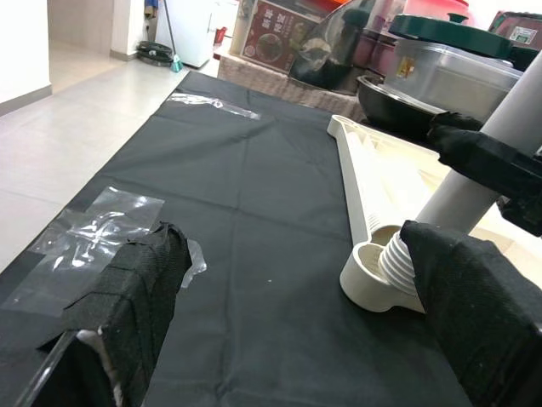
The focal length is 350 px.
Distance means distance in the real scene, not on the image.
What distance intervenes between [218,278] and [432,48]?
2.713ft

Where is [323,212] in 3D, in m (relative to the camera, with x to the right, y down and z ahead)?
(0.062, 0.011, 0.409)

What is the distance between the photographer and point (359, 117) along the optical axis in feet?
3.926

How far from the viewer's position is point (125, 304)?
0.066 m

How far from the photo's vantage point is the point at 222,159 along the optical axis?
0.445m

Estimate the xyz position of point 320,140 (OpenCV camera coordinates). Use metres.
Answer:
(0.091, -0.117, 0.639)

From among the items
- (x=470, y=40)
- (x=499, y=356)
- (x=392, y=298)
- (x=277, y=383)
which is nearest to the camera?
(x=499, y=356)

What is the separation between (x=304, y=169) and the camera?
500 mm

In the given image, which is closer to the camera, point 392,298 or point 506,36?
point 392,298

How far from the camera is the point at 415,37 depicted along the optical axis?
88.8cm

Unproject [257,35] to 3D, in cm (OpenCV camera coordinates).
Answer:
(-4.4, -54.6, 111.7)

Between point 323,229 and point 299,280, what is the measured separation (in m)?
0.097

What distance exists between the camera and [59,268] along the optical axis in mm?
231

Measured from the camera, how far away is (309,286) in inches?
11.47

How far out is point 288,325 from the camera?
24.9cm

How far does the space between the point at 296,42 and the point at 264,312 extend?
1.062 meters

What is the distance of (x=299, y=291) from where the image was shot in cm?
28.3

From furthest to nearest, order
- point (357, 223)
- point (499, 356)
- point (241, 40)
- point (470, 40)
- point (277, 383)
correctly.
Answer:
point (241, 40), point (470, 40), point (357, 223), point (277, 383), point (499, 356)

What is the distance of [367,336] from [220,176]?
237 millimetres

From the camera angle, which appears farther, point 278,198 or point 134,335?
point 278,198

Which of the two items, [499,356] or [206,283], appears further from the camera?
[206,283]

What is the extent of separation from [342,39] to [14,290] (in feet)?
3.803
